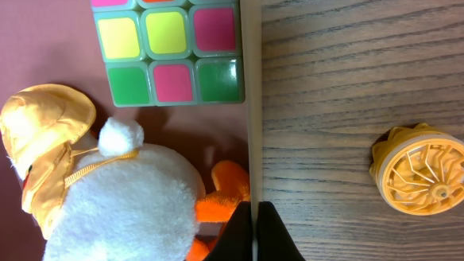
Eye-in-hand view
Printed on a clear overhead transparency and flipped over, which side of the yellow disc would the orange toy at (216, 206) show up on, left or right?
Answer: right
If the arm swaps the places of the yellow disc and the colour-tiled puzzle cube at (168, 19), which way does the colour-tiled puzzle cube at (168, 19) travel in the image, left or right?
Answer: right
If this photo were rotated 180 degrees, which would then sit nearer the top edge, the yellow disc or the colour-tiled puzzle cube at (168, 19)?
Answer: the yellow disc
